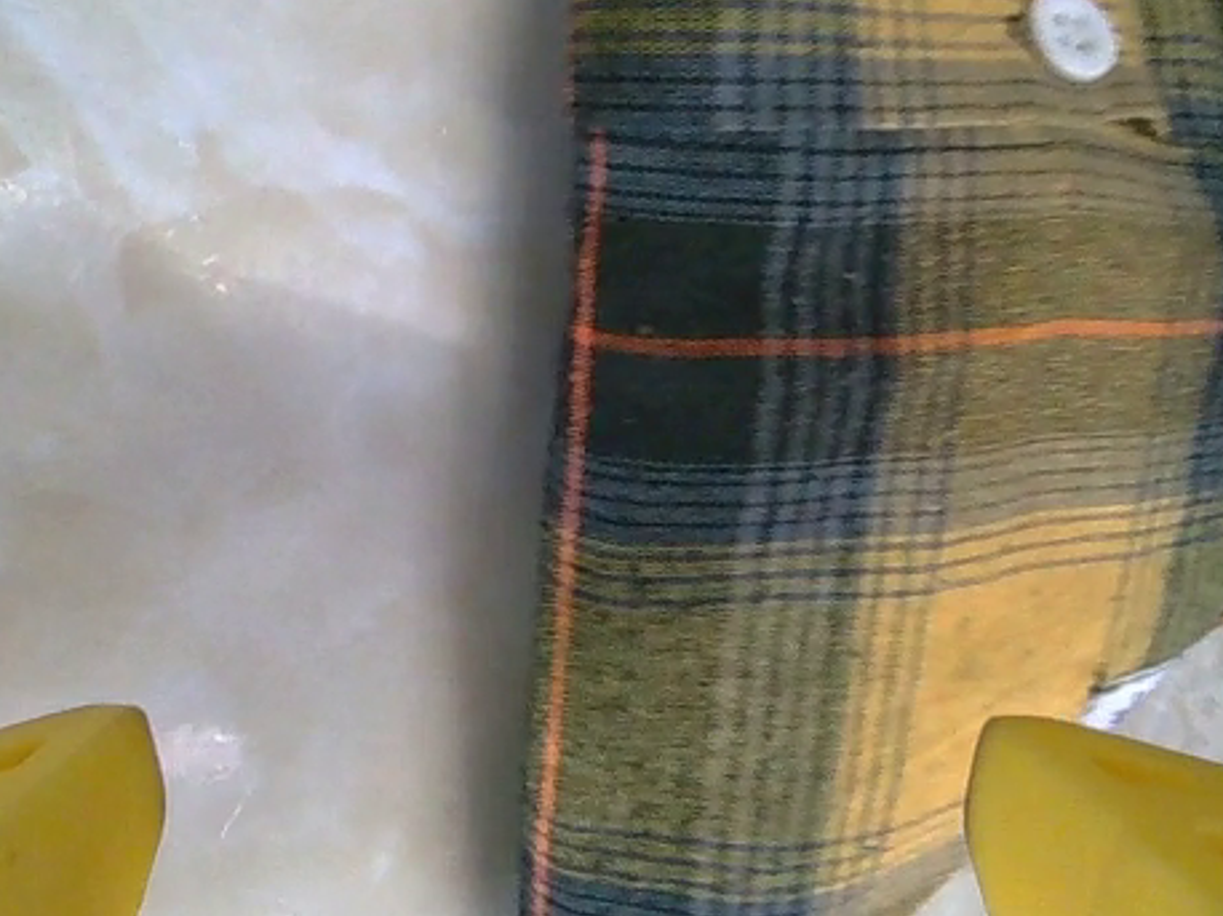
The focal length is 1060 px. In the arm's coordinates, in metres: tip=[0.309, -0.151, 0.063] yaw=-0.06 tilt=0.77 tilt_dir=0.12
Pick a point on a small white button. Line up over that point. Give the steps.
Small white button: pixel (1074, 38)
Spot straight below the gripper: (290, 569)
Error right in the image ≈ 0.082 m
Error up in the image ≈ 0.061 m
Image right, in the arm's axes = (cos(yaw), sin(yaw)) = (cos(-0.06), sin(-0.06)) = (0.998, -0.060)
Image up, in the arm's axes = (-sin(yaw), cos(yaw)) = (0.060, 0.998)
Move = error right · image right + error up · image up = 0.082 · (0.998, -0.060) + 0.061 · (0.060, 0.998) = (0.085, 0.056) m
Target = tip + move = (0.309, -0.151) + (0.085, 0.056) = (0.394, -0.095) m
Length of the move = √(0.085² + 0.056²) = 0.102 m
Already lined up (within 0.02 m)? 0.102 ≥ 0.02, so no
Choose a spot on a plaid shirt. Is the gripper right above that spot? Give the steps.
Plaid shirt: pixel (986, 372)
Spot straight below the gripper: (290, 569)
Error right in the image ≈ 0.069 m
Error up in the image ≈ 0.021 m
Image right, in the arm's axes = (cos(yaw), sin(yaw)) = (cos(-0.06), sin(-0.06)) = (0.998, -0.060)
Image up, in the arm's axes = (-sin(yaw), cos(yaw)) = (0.060, 0.998)
Move = error right · image right + error up · image up = 0.069 · (0.998, -0.060) + 0.021 · (0.060, 0.998) = (0.070, 0.017) m
Target = tip + move = (0.309, -0.151) + (0.070, 0.017) = (0.379, -0.134) m
Length of the move = √(0.070² + 0.017²) = 0.072 m
Lined up (within 0.02 m)? 0.072 ≥ 0.02, so no
